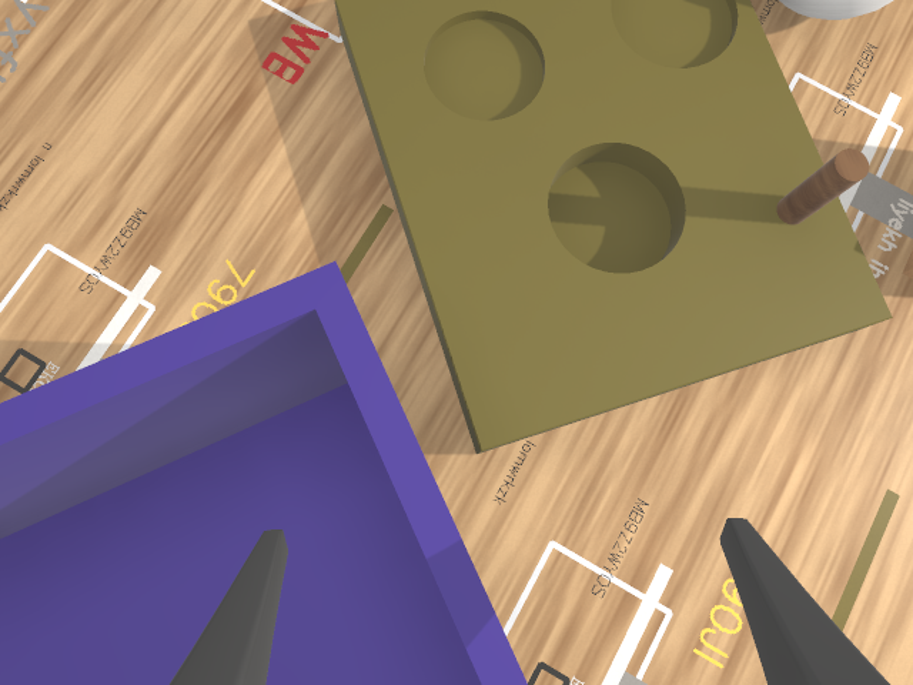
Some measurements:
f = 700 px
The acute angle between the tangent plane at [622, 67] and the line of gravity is 90 deg.
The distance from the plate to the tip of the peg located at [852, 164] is 3.7 centimetres.
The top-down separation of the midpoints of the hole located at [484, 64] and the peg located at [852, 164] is 12.4 centimetres.
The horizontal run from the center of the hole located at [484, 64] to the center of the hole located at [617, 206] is 7.3 centimetres.
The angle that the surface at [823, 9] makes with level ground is 72 deg.
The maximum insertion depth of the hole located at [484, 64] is 0.5 centimetres.
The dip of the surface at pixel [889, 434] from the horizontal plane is 0 deg.
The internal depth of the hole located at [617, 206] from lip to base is 1.6 centimetres.
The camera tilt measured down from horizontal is 78 deg.
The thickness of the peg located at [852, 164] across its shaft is 1.1 centimetres.
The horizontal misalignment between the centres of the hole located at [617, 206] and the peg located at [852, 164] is 6.4 centimetres.
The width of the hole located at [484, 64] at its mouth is 4.5 centimetres.
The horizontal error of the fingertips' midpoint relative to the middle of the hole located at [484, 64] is 16.2 centimetres.
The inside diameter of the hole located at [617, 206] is 5.0 centimetres.
